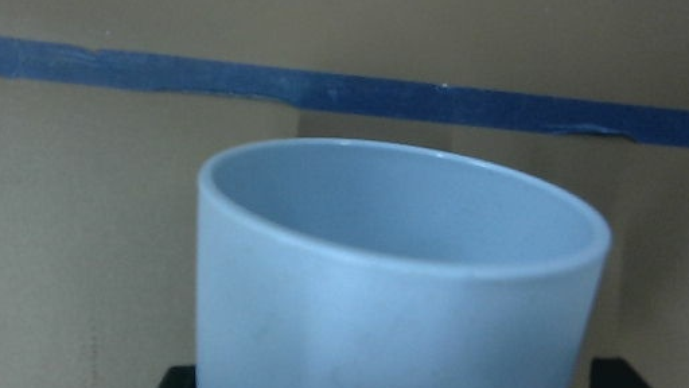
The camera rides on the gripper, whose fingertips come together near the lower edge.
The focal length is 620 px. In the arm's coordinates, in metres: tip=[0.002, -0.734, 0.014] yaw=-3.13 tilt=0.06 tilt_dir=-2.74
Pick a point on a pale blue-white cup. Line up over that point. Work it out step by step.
Pale blue-white cup: pixel (394, 295)
Going straight down, the gripper lands at: (387, 357)
Offset right in the picture: about -0.006 m
Offset up in the picture: about 0.040 m
Picture right, in the arm's axes = (cos(yaw), sin(yaw)) = (cos(-3.13), sin(-3.13)) = (-1.000, -0.012)
Picture up, in the arm's axes = (-sin(yaw), cos(yaw)) = (0.012, -1.000)
Move = offset right * picture right + offset up * picture up = -0.006 * (-1.000, -0.012) + 0.040 * (0.012, -1.000) = (0.006, -0.040) m
New position = tip + move = (0.002, -0.734) + (0.006, -0.040) = (0.008, -0.774) m
Distance to move = sqrt(0.006^2 + (-0.040)^2) = 0.040 m
Lined up before the move (within 0.02 m)? 0.040 >= 0.02, so no
